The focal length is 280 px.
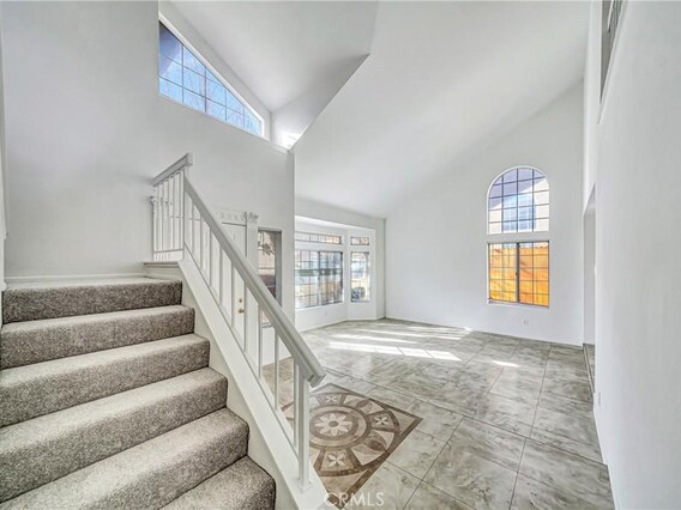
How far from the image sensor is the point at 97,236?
9.15 ft

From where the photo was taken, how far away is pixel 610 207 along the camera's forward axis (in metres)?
1.88

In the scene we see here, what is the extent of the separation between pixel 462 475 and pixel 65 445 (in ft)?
7.82

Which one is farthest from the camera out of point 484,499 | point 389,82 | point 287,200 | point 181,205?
point 287,200

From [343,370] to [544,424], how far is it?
243cm

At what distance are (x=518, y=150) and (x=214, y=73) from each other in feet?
19.5

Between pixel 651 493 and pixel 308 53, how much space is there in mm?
4653

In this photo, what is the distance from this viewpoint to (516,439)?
247cm

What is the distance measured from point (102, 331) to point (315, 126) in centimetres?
355

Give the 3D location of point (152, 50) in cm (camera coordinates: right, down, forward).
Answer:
(-210, -230, 319)

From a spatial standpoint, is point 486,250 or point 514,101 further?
point 486,250

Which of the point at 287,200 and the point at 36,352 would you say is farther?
the point at 287,200

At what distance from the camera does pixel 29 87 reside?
98.9 inches

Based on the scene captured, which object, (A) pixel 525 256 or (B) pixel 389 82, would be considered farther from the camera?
(A) pixel 525 256

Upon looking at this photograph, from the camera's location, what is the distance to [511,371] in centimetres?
404

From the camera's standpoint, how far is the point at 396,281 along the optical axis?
7.79 meters

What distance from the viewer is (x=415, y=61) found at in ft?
11.8

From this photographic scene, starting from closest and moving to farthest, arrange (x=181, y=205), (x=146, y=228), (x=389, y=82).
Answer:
(x=181, y=205) < (x=146, y=228) < (x=389, y=82)

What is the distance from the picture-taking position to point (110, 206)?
2.86m

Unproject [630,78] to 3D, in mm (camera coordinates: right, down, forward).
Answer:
(1455, -887, 1368)

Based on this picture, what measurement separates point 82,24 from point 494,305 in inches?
299

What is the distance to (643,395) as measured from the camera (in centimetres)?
113

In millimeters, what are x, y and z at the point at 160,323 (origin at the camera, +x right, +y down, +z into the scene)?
(-1147, 439, 1809)
